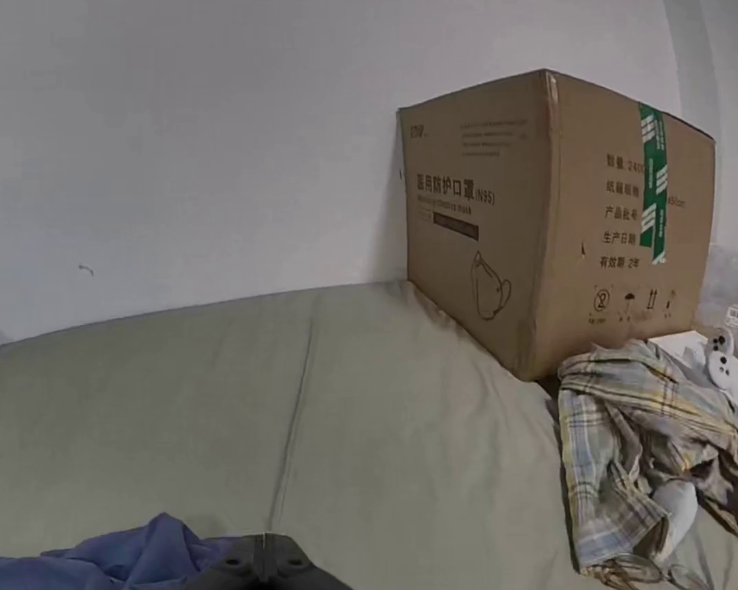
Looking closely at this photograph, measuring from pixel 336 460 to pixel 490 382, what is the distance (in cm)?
31.2

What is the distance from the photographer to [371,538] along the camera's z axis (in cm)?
34.0

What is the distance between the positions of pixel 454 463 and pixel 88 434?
54.2 centimetres

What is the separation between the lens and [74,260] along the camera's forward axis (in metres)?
0.884

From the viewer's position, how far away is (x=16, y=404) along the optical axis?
524 millimetres

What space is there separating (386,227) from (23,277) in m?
1.092

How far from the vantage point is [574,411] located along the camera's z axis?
51.3 cm

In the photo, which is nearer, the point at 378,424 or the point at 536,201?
the point at 378,424

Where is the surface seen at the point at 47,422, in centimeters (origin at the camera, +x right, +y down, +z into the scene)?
(-54.6, 20.2, 48.1)

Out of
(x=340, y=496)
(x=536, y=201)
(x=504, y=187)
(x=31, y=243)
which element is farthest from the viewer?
(x=31, y=243)

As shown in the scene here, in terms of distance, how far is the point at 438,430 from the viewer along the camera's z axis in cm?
51.1

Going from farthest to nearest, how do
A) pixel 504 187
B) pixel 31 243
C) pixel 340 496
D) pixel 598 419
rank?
pixel 31 243 → pixel 504 187 → pixel 598 419 → pixel 340 496

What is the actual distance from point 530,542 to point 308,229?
3.029 ft

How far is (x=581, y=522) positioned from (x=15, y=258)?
4.565 feet

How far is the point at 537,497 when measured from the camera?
39.7 centimetres

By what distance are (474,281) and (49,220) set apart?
110.0 cm

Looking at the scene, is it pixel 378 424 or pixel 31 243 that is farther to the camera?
pixel 31 243

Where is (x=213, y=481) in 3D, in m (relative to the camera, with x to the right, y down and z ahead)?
(-0.180, 0.221, 0.398)

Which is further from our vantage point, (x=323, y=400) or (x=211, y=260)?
(x=211, y=260)

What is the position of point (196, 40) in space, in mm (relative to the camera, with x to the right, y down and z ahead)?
(-389, -701, 839)

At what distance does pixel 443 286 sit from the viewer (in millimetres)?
963

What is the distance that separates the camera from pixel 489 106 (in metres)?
0.657

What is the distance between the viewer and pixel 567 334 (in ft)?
2.117
